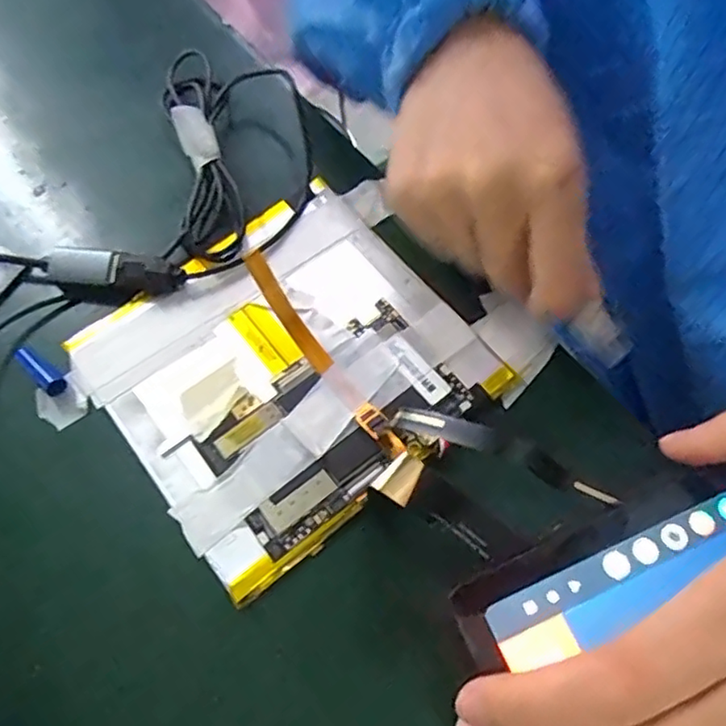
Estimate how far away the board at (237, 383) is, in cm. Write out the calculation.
Edges: (170, 518), (437, 294)
Real span ≈ 13.5 cm
Apparent span = √((437 - 170)² + (518 - 294)²) = 349 px
Focal length ≈ 620 px
Depth = focal length · real span / apparent span = 620 · 13.5 / 349 = 24.0 cm
